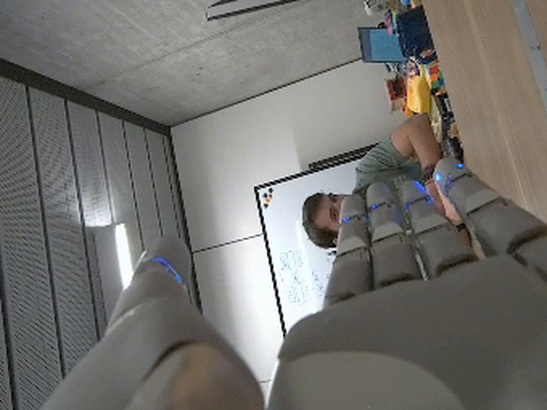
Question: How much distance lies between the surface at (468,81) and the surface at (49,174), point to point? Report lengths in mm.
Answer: 1846 mm

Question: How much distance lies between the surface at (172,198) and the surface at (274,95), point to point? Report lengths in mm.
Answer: 975 mm

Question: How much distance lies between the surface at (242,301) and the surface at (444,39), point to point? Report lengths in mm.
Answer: 2259 mm

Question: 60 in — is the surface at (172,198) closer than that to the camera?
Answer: No

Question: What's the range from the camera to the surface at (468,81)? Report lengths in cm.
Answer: 37.9 cm

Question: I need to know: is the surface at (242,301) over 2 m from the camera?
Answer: Yes

